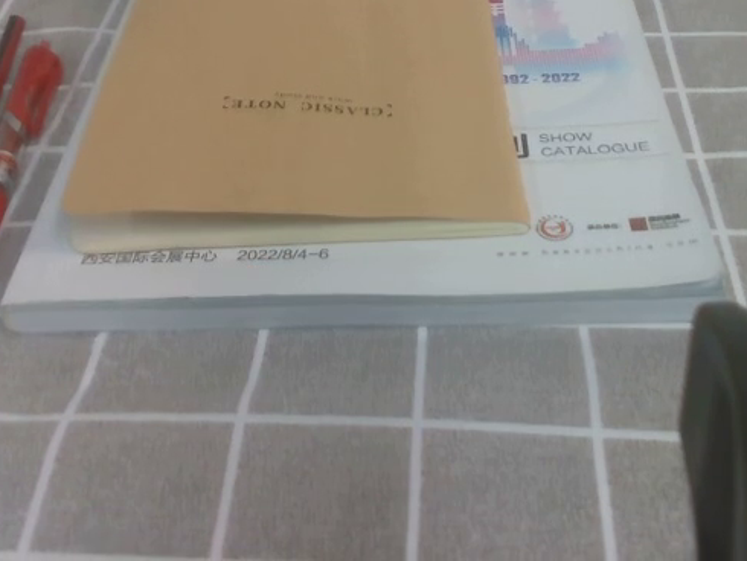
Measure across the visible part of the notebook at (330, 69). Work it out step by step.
True size ~ 14.5 cm
Opposite edges: (104, 78), (500, 64)
Apparent size = sqrt((500 - 104)**2 + (78 - 64)**2) = 396 px
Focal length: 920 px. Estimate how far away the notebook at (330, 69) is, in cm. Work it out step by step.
Distance = focal length * true size / apparent size = 920 * 14.5 / 396 = 33.7 cm
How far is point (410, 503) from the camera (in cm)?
23.7
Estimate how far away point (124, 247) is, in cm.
28.5
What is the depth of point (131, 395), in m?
0.26
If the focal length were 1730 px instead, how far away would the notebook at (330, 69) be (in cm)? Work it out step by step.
Distance = focal length * true size / apparent size = 1730 * 14.5 / 396 = 63.3 cm
